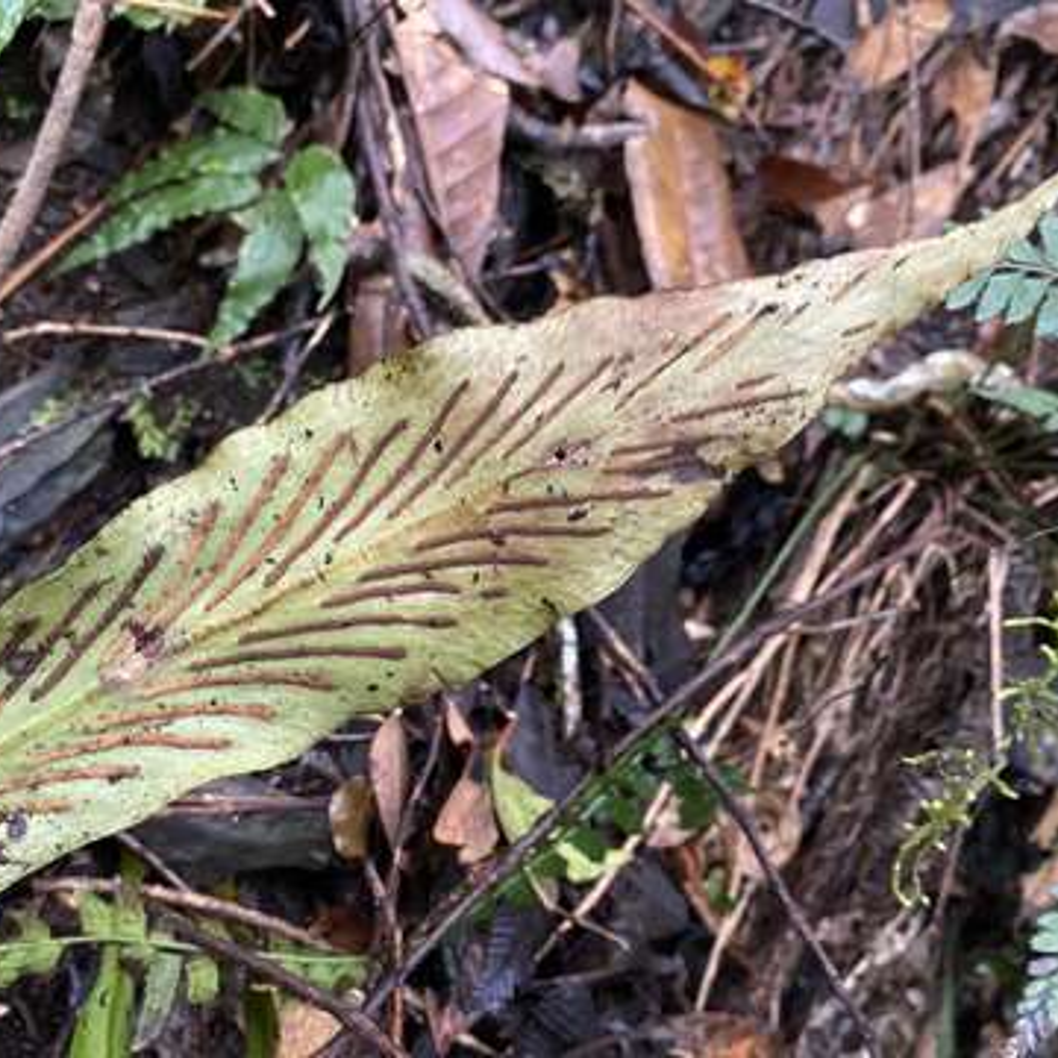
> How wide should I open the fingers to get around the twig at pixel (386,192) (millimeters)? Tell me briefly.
Just about 4 millimetres.
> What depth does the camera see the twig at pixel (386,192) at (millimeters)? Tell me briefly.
Roughly 529 millimetres from the viewpoint.
